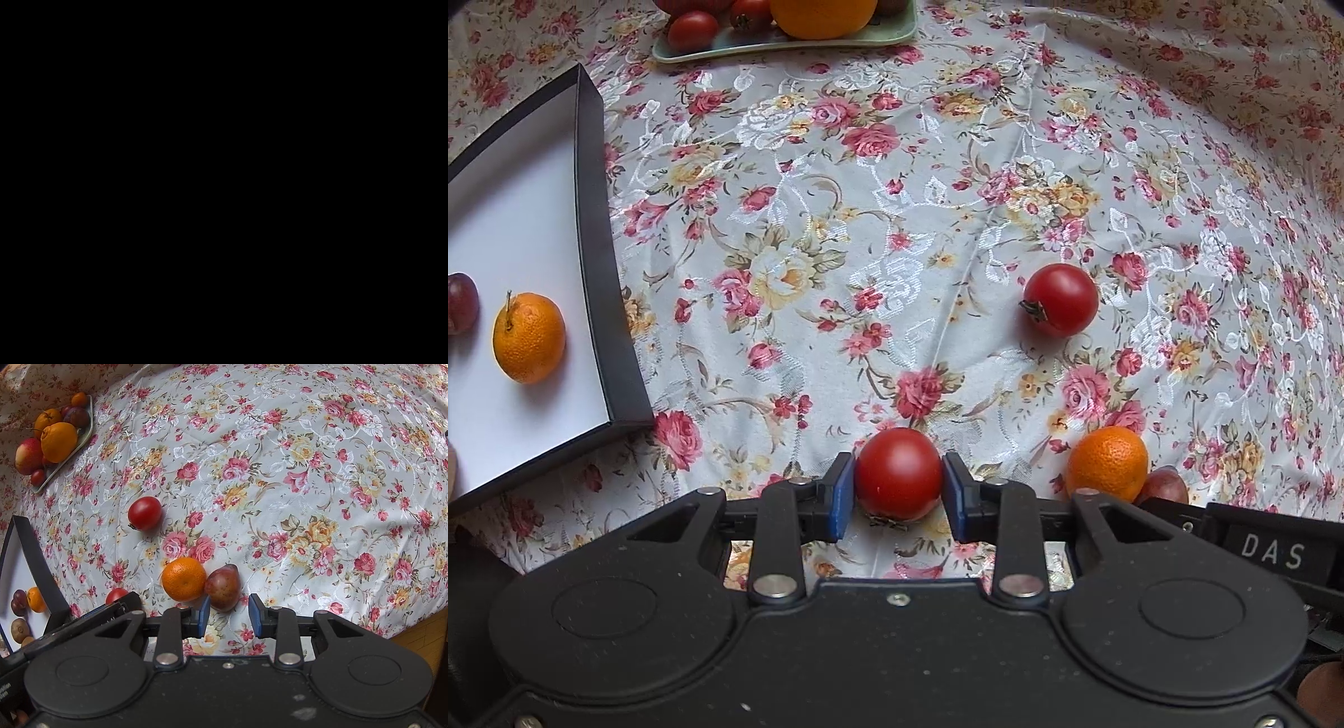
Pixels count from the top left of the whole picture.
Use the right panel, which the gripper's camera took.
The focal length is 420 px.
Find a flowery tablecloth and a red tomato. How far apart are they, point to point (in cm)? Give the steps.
Flowery tablecloth: at (896, 196), depth ≈ 19.3 cm
Red tomato: at (899, 474), depth ≈ 13.5 cm
Gap across the image ≈ 11.8 cm
Depth gap = 19.3 − 13.5 = 5.8 cm
Straight-line distance = √(gap across the image² + depth gap²) = √(11.8² + 5.8²) = 13.1 cm
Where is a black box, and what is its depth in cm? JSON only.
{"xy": [598, 268], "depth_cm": 14.1}
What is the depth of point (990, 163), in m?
0.204
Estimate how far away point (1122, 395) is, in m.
0.187
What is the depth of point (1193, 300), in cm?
20.6
